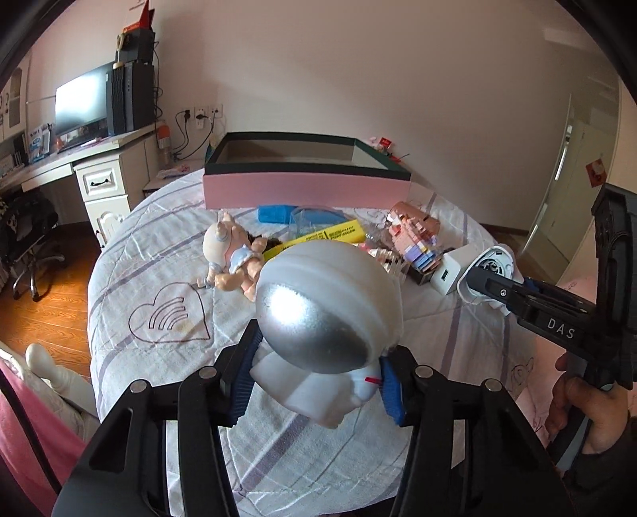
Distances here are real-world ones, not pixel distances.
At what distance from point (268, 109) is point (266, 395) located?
1.46 metres

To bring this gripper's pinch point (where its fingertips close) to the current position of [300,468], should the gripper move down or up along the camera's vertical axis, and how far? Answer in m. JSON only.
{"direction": "down", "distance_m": 0.070}

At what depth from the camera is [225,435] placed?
0.10 metres

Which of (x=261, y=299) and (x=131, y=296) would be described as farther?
(x=131, y=296)

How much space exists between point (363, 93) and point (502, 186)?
1683 millimetres

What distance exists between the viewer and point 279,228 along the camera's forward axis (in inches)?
10.38

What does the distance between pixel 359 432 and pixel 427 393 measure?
7.0cm

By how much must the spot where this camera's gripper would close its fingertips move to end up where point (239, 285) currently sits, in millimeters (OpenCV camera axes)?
(-49, -19, 26)

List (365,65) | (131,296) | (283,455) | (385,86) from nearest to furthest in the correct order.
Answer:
(283,455) → (131,296) → (365,65) → (385,86)

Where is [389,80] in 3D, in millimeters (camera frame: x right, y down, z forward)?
(479, -1141, 1171)

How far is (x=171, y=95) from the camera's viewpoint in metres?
0.99

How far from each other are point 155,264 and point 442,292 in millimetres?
270

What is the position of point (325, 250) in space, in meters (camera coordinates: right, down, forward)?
(0.004, -0.004, 0.088)

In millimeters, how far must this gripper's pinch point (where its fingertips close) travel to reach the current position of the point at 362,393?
51

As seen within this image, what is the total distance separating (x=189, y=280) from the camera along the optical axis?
18.5cm

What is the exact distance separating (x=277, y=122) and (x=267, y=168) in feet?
4.01

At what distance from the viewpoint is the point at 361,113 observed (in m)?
1.30

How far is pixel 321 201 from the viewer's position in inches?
12.37

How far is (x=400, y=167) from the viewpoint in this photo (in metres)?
0.34

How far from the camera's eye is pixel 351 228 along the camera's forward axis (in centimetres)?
20.1

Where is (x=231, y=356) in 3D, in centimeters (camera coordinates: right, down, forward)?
(-3.2, 3.6, 8.6)

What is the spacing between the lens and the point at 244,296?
7.09 inches

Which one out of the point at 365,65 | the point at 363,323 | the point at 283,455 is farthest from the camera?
the point at 365,65

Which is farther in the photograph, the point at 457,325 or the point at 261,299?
the point at 457,325

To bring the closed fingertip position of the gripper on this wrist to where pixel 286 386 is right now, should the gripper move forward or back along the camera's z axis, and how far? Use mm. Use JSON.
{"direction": "back", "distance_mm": 40}

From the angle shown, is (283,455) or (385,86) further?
(385,86)

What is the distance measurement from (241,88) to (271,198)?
4.085 ft
